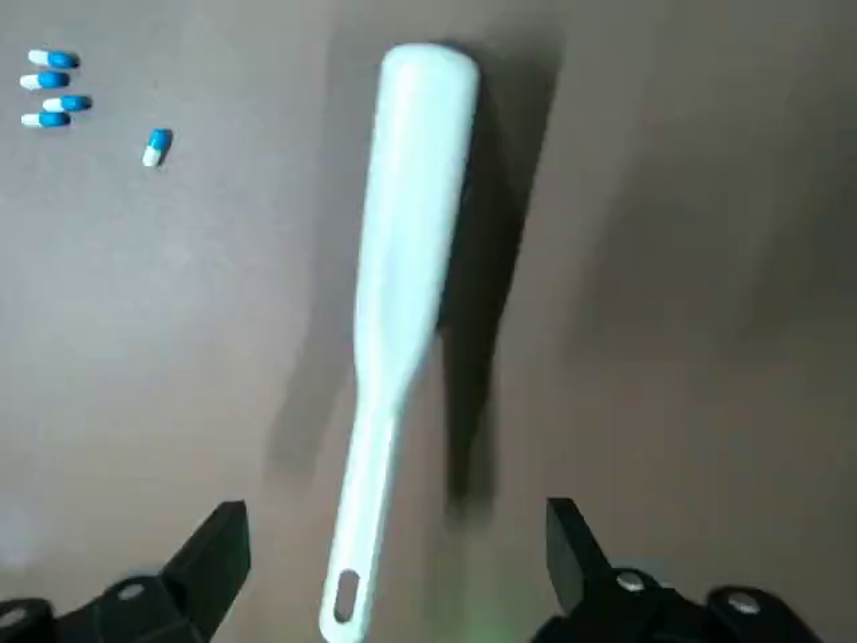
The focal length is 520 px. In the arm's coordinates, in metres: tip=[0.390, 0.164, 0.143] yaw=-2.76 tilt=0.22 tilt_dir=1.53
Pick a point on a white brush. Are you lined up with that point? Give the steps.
White brush: pixel (430, 81)
Where the gripper would land: (438, 343)
Offset right in the picture: about 0.002 m
Offset up in the picture: about 0.128 m
Picture right, in the arm's axes = (cos(yaw), sin(yaw)) = (cos(-2.76), sin(-2.76)) = (-0.928, -0.372)
Picture up, in the arm's axes = (-sin(yaw), cos(yaw)) = (0.372, -0.928)
Move = offset right * picture right + offset up * picture up = 0.002 * (-0.928, -0.372) + 0.128 * (0.372, -0.928) = (0.046, -0.120) m
Target = tip + move = (0.390, 0.164) + (0.046, -0.120) = (0.436, 0.044) m
Length of the move = sqrt(0.046^2 + (-0.120)^2) = 0.129 m
Lined up (within 0.02 m)? 0.129 >= 0.02, so no
